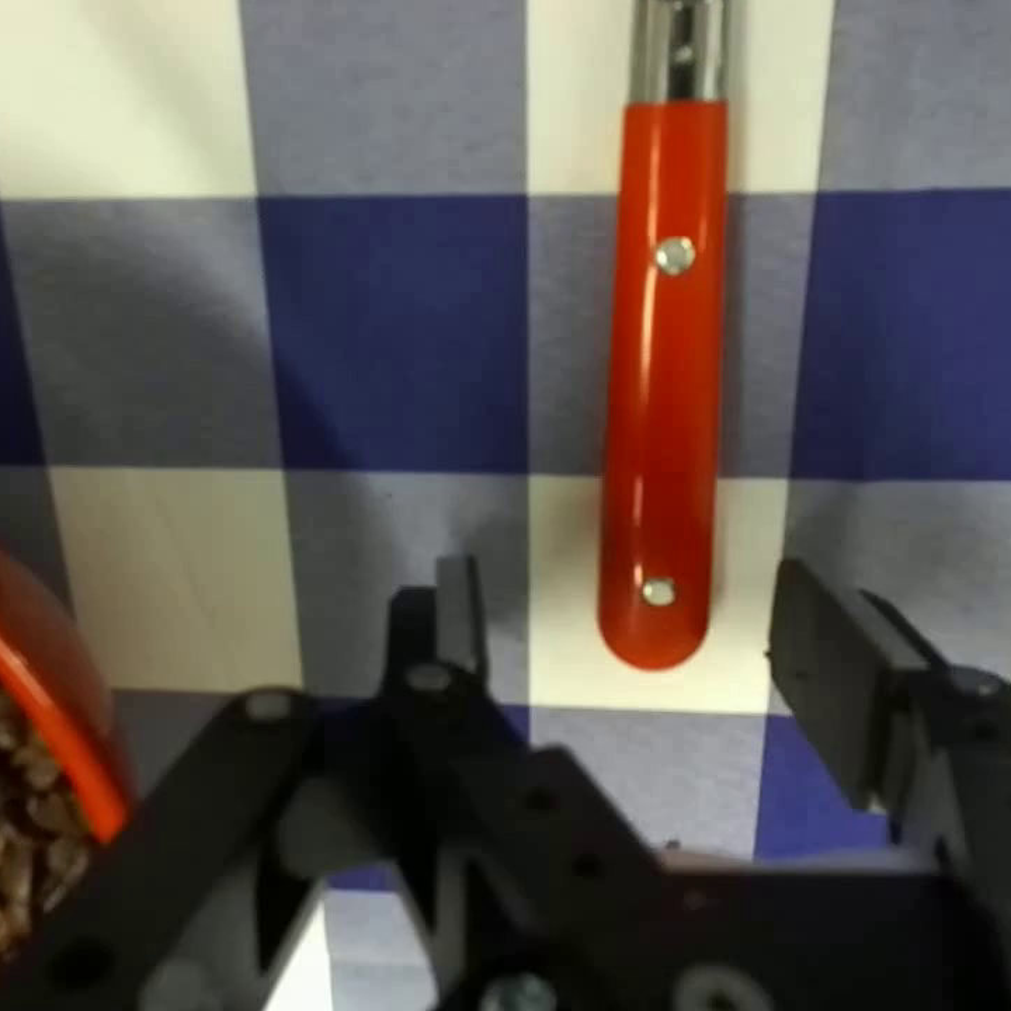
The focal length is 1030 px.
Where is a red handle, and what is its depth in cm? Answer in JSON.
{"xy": [657, 493], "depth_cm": 15.8}
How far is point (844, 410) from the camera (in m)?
0.160
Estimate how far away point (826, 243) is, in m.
0.152
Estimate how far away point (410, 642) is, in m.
0.141
